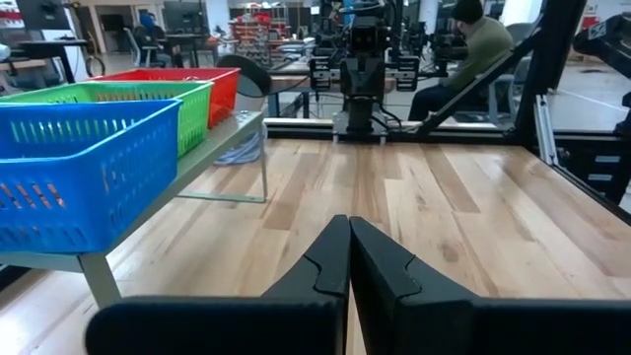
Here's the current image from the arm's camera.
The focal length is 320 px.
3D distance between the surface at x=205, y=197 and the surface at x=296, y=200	14 cm
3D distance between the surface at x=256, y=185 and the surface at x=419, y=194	25 cm
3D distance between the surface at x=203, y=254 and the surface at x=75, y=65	343 cm
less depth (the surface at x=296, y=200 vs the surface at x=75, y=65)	the surface at x=296, y=200
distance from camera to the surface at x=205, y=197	47 cm
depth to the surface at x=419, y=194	46 cm
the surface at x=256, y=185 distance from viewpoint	51 cm
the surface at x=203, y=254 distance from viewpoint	36 cm
